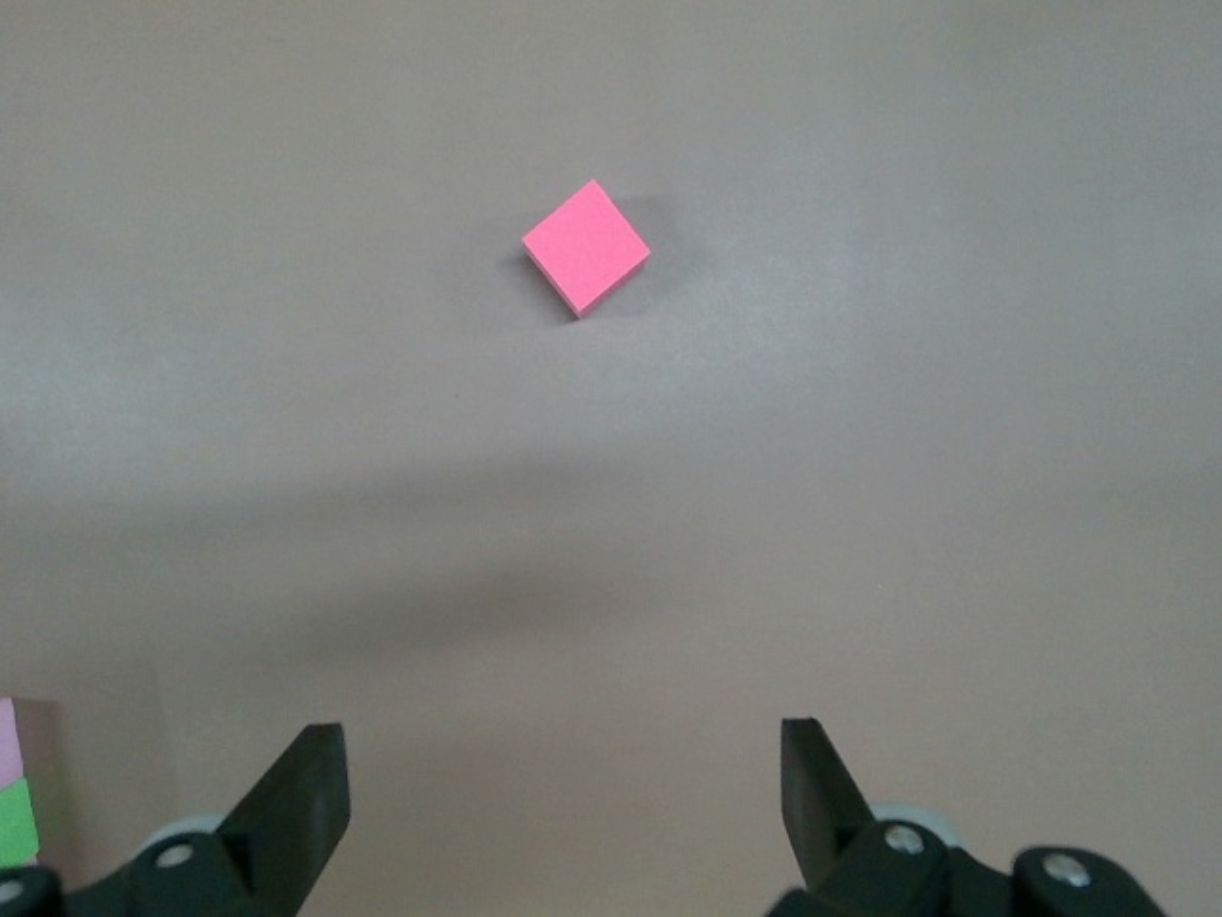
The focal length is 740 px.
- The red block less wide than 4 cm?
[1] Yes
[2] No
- [2] No
